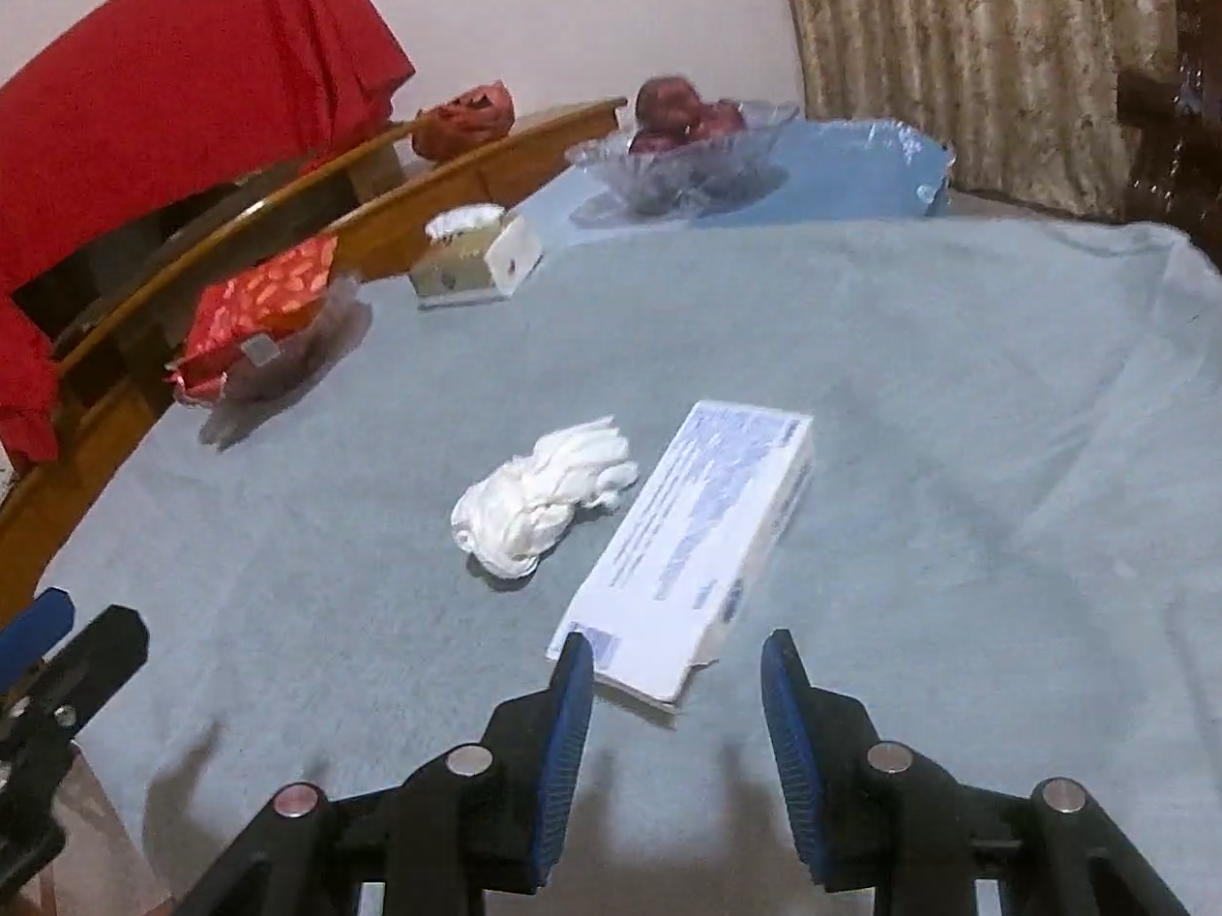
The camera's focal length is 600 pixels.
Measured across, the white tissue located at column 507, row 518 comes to 4.1cm.
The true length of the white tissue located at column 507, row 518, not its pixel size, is 9.4cm.
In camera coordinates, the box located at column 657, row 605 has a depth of 20.5cm.
